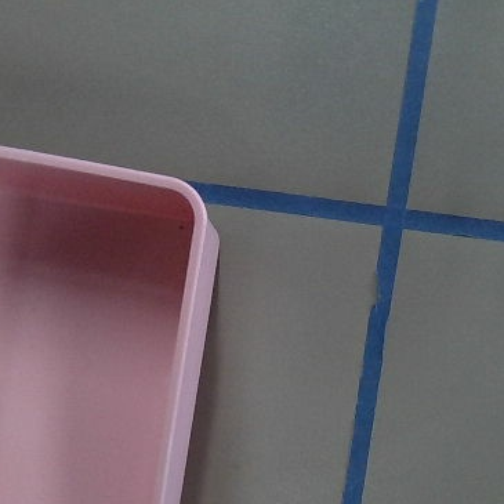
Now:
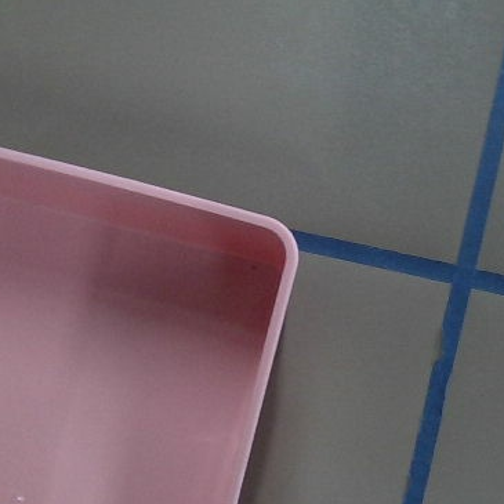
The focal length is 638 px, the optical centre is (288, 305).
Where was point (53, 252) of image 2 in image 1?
out of view
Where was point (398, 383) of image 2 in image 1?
[337, 330]
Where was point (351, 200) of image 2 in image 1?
[275, 149]
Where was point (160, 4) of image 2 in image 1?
out of view
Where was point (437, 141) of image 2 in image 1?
[357, 79]
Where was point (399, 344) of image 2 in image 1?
[335, 292]
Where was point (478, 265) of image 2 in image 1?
[408, 205]
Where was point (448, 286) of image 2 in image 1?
[379, 228]
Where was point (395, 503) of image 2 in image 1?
[344, 448]
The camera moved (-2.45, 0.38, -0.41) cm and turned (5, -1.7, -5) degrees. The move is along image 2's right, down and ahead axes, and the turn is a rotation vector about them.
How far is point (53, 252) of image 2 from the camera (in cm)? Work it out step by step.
In image 1: out of view, so can't triangulate
Depth ≈ 34.2 cm
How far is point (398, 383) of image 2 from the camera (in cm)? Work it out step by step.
In image 1: (337, 330)
Lens distortion: small
Without the rotation = (337, 330) rotated by (-5, 1.7, 5) degrees = (352, 391)
Shift in x = 352 - 398 = -46 px
Pixels from centre = 352 - 288 = 64 px
Depth = (focal length · move right - pixels from centre · move ahead) / shift = (638 · (-2.45) - 64 · (-0.41)) / (-46) = (-1563.1 - (-26.24)) / (-46) = -1536.86 / (-46) = 33.4 cm
